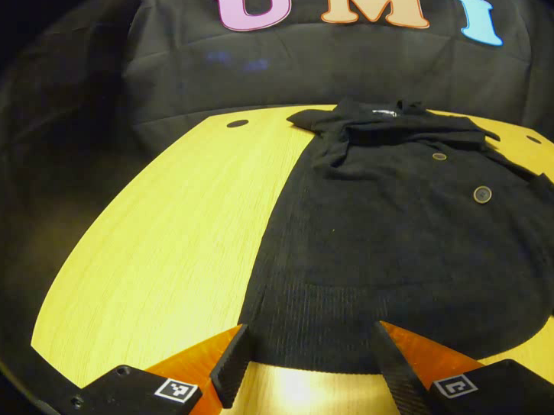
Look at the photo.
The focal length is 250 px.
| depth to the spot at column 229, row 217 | 9 inches |
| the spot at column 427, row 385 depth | 2 inches |
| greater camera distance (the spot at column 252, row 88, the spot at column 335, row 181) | the spot at column 252, row 88 |
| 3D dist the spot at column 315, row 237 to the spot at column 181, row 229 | 5 inches |
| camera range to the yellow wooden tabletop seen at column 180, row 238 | 9 inches |
